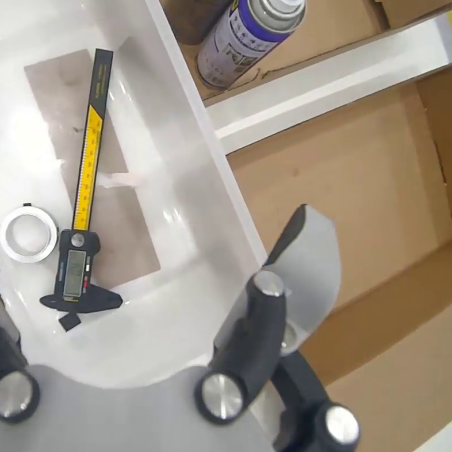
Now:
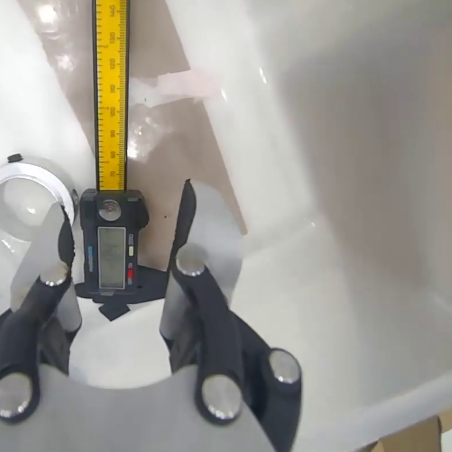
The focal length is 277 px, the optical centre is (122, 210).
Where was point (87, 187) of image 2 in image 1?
[65, 227]
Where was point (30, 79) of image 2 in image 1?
[45, 165]
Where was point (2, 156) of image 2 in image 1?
[19, 202]
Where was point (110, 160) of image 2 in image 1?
[82, 212]
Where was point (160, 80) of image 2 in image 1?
[113, 175]
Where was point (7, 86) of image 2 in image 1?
[31, 167]
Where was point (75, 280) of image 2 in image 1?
[46, 294]
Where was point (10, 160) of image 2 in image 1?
[24, 205]
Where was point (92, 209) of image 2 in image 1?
[67, 239]
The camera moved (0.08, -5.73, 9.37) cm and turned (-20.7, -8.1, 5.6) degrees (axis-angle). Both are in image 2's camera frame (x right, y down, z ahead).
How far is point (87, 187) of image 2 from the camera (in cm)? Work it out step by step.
In image 1: (65, 227)
Lens distortion: small
Corrected for the turn = (65, 227) rotated by (20.7, 8.1, -5.6) degrees = (101, 129)
Parallax in y = 129 - 187 = -58 px
Pixels from centre = 129 - 210 = -81 px
Depth = (focal length · move down - pixels from centre · move ahead) / parallax = (277 · (-5.73) - (-81) · 9.37) / (-58) = (-1587.21 - (-758.97)) / (-58) = -828.24 / (-58) = 14.3 cm
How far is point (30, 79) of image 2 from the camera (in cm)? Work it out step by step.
In image 1: (45, 165)
Lens distortion: small
Corrected for the turn = (45, 165) rotated by (20.7, 8.1, -5.6) degrees = (69, 61)
Parallax in x = 69 - 30 = 39 px
Pixels from centre = 69 - 122 = -53 px
Depth = (focal length · move right - pixels from centre · move ahead) / parallax = (277 · 0.08 - (-53) · 9.37) / 39 = (22.16 - (-496.61)) / 39 = 518.77 / 39 = 13.3 cm
